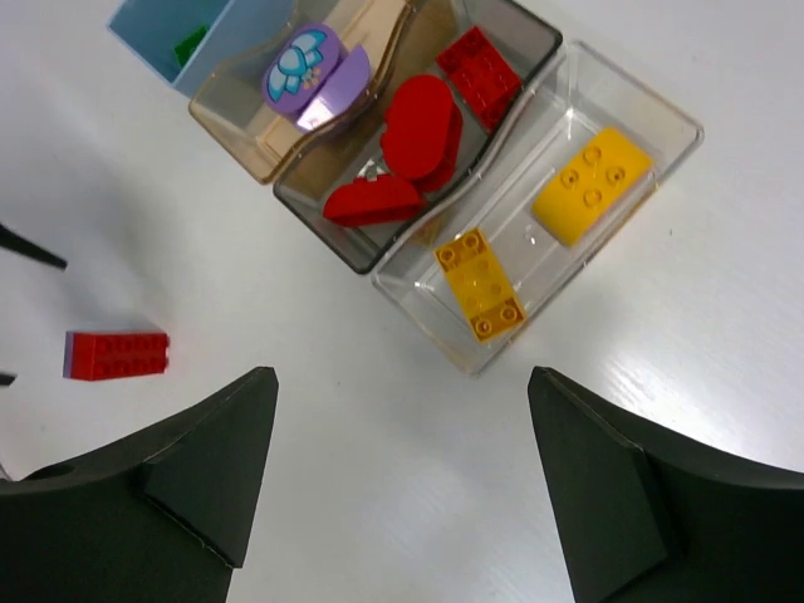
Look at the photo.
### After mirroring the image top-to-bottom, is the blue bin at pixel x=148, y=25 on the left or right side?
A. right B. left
B

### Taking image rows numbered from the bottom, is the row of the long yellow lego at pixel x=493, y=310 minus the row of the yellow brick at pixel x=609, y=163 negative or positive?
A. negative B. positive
A

